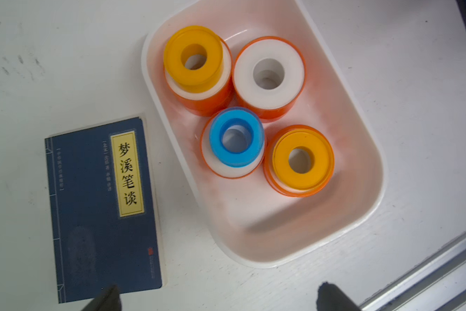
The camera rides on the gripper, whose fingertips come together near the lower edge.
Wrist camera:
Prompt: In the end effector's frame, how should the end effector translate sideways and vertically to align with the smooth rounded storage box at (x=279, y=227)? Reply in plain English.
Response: The in-plane displacement from the gripper axis to the smooth rounded storage box at (x=279, y=227) amounts to 5.8 cm to the right and 8.9 cm down.

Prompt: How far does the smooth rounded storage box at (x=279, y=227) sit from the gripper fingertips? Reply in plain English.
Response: The gap between the jaw tips and the smooth rounded storage box at (x=279, y=227) is about 17.6 cm.

